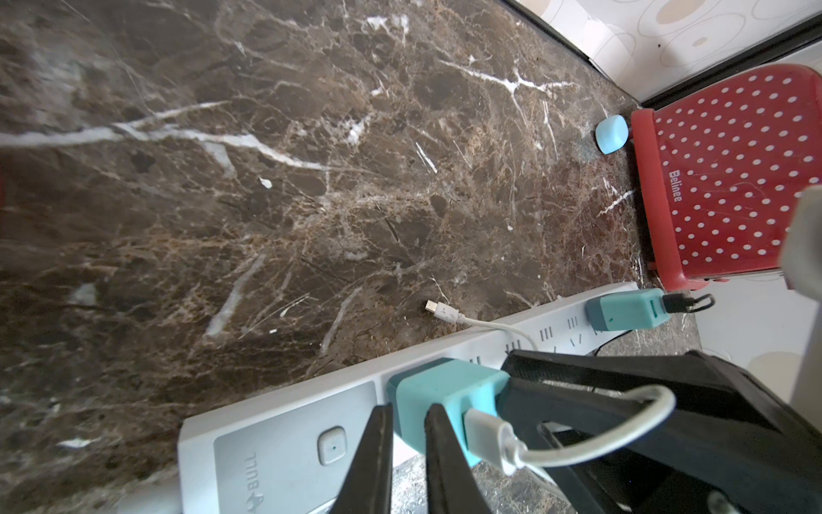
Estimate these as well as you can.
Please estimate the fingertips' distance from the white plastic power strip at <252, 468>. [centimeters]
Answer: I'd put it at 6.3 cm.
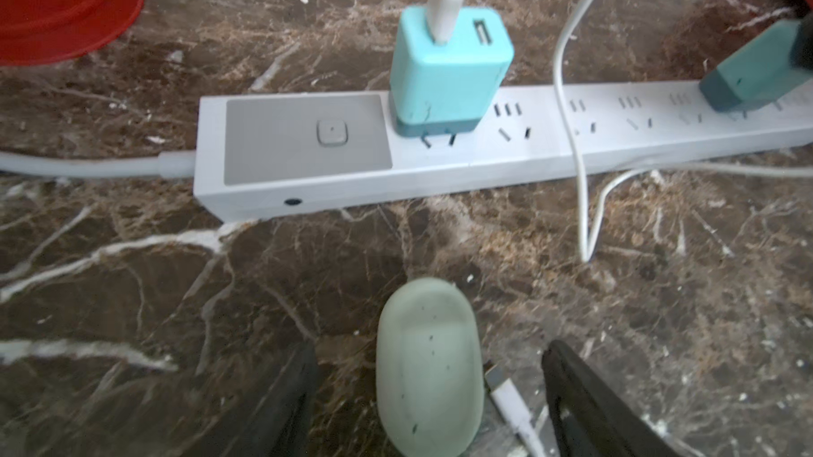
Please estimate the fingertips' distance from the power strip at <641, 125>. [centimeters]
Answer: I'd put it at 17.1 cm.
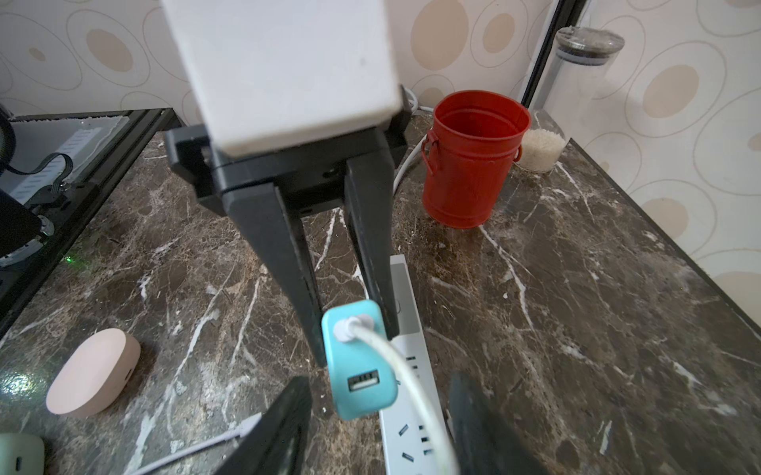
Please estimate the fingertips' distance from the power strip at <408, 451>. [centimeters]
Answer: I'd put it at 11.1 cm.
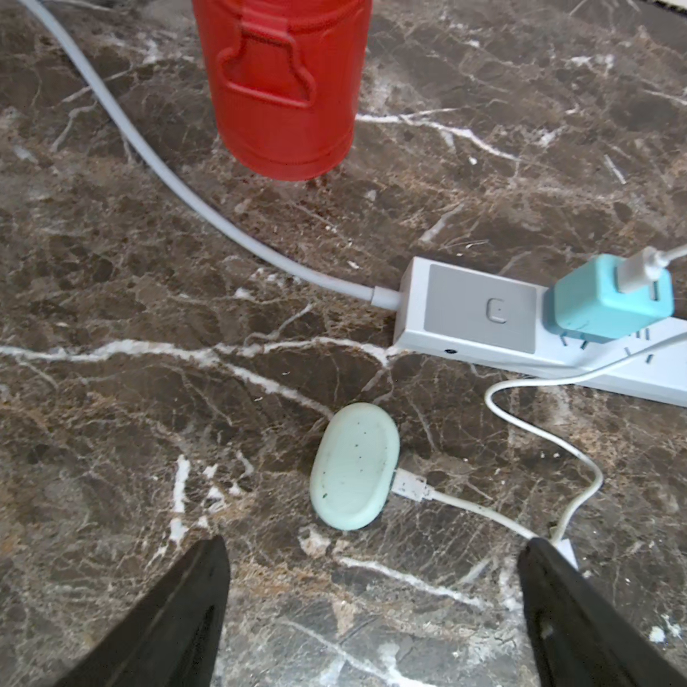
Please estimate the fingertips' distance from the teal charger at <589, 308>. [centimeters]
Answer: I'd put it at 15.4 cm.
